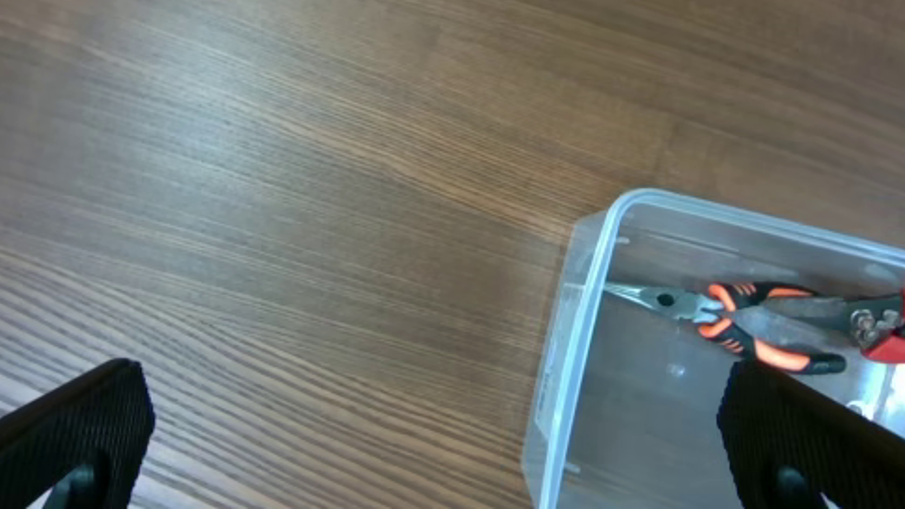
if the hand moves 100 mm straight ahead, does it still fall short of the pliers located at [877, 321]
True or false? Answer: true
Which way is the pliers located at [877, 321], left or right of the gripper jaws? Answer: right
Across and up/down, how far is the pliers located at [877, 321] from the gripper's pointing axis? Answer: right 260 mm, down 164 mm
